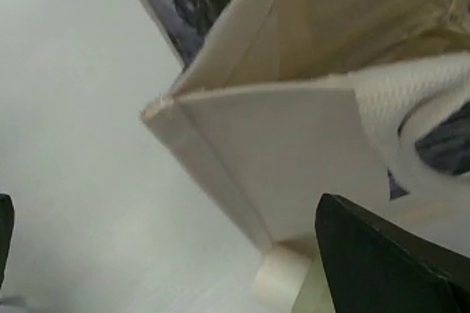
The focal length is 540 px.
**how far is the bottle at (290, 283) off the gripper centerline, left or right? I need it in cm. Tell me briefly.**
Around 8.7 cm right.

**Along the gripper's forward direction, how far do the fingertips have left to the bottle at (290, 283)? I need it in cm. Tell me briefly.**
8.2 cm.

